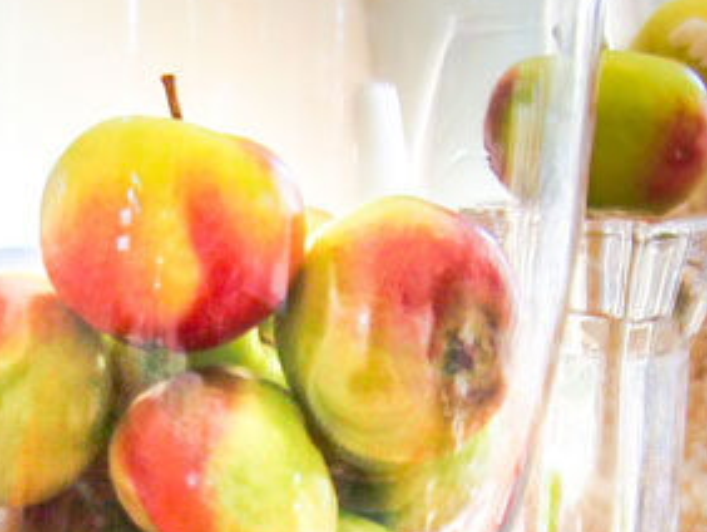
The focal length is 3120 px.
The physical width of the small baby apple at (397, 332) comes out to 6 cm.
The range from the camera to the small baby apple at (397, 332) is 70 cm.
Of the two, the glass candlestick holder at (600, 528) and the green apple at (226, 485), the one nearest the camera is the green apple.
